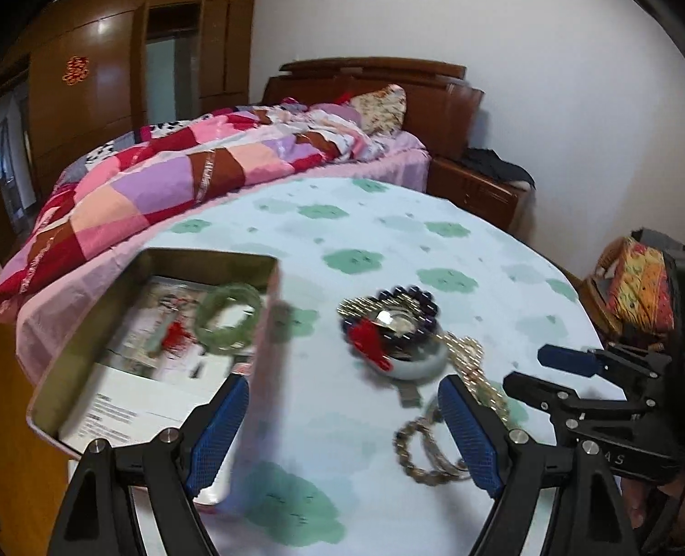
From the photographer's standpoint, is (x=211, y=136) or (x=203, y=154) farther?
(x=211, y=136)

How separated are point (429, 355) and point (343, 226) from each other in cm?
22.2

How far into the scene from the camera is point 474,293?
0.934 feet

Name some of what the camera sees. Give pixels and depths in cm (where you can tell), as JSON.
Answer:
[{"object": "white jade bangle", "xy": [413, 369]}, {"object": "patchwork quilt", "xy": [166, 179], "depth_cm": 66.6}, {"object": "purple bead bracelet", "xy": [413, 296]}, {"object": "green bangle", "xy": [230, 316]}, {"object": "pearl necklace", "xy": [472, 366]}, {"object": "pink tin box", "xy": [267, 353]}]

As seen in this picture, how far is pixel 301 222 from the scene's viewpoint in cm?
37.2

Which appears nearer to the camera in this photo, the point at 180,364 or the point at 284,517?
the point at 284,517

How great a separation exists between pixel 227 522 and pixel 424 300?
220 mm

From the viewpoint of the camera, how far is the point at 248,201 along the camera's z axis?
412mm

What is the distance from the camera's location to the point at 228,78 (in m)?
2.486

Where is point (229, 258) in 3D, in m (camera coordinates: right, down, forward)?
(-0.101, -0.018, 0.237)

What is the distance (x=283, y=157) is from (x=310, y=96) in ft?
4.644

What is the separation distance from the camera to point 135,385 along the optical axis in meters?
0.156

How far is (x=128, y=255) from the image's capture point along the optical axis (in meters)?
0.575

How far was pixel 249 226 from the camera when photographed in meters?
0.359

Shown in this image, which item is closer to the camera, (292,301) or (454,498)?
(454,498)

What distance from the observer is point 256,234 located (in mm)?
345

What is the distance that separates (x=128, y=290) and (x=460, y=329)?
0.316 metres

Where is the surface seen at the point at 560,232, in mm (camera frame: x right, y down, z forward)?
(1324, -309, 1322)
